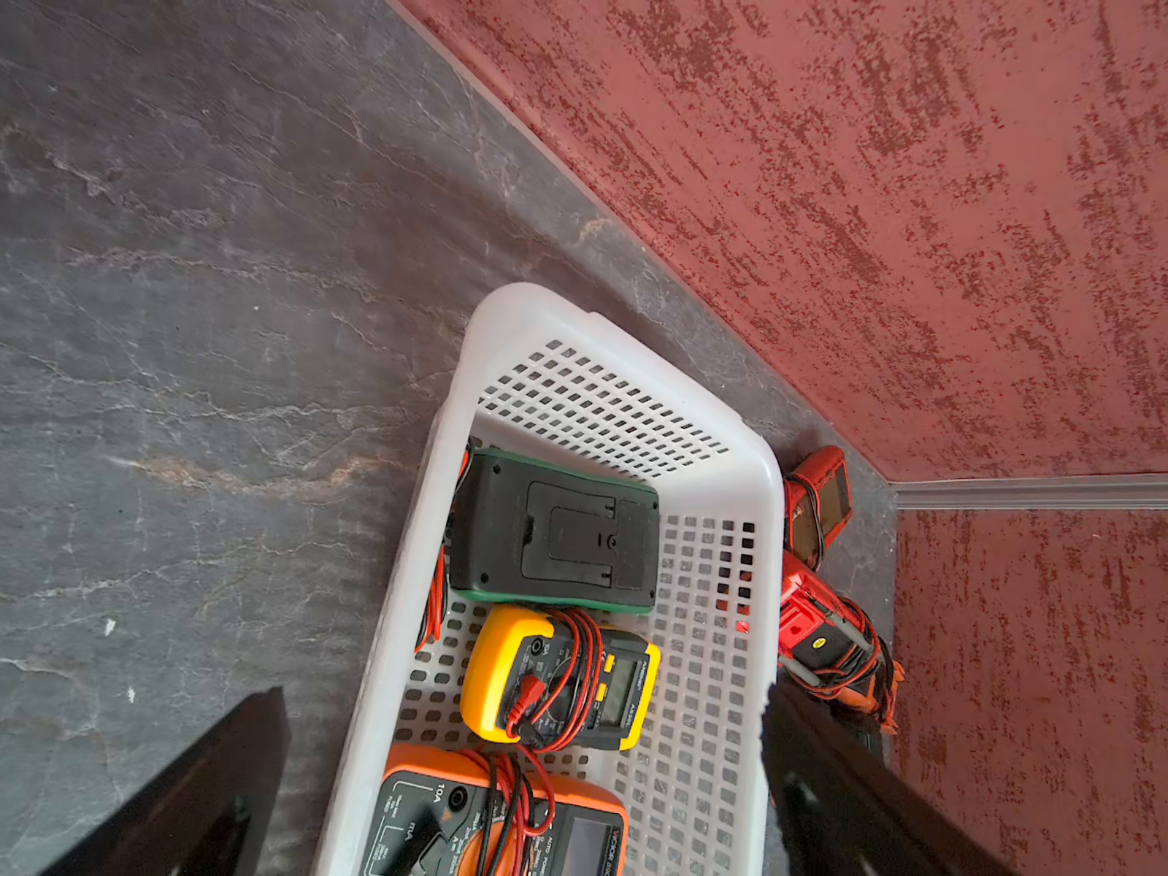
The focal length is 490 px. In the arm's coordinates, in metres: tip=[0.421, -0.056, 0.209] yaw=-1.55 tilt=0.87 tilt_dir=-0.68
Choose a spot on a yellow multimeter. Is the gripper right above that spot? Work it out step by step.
Yellow multimeter: pixel (523, 646)
Spot straight below the gripper: (290, 594)
Offset right in the image ~ 0.107 m
Offset up in the image ~ -0.029 m
Image right, in the arm's axes = (cos(yaw), sin(yaw)) = (cos(-1.55), sin(-1.55)) = (0.021, -1.000)
Image up, in the arm's axes = (-sin(yaw), cos(yaw)) = (1.000, 0.021)
Move = offset right * image right + offset up * image up = 0.107 * (0.021, -1.000) + (-0.029) * (1.000, 0.021) = (-0.027, -0.108) m
New position = tip + move = (0.421, -0.056) + (-0.027, -0.108) = (0.394, -0.164) m
Length of the move = sqrt((-0.027)**2 + (-0.108)**2) = 0.111 m
Lined up (within 0.02 m)? 0.111 >= 0.02, so no
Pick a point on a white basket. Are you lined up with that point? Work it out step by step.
White basket: pixel (561, 390)
Spot straight below the gripper: (290, 594)
Offset right in the image ~ 0.118 m
Offset up in the image ~ 0.101 m
Image right, in the arm's axes = (cos(yaw), sin(yaw)) = (cos(-1.55), sin(-1.55)) = (0.021, -1.000)
Image up, in the arm's axes = (-sin(yaw), cos(yaw)) = (1.000, 0.021)
Move = offset right * image right + offset up * image up = 0.118 * (0.021, -1.000) + 0.101 * (1.000, 0.021) = (0.103, -0.116) m
New position = tip + move = (0.421, -0.056) + (0.103, -0.116) = (0.524, -0.172) m
Length of the move = sqrt(0.103**2 + (-0.116)**2) = 0.155 m
Lined up (within 0.02 m)? 0.155 >= 0.02, so no
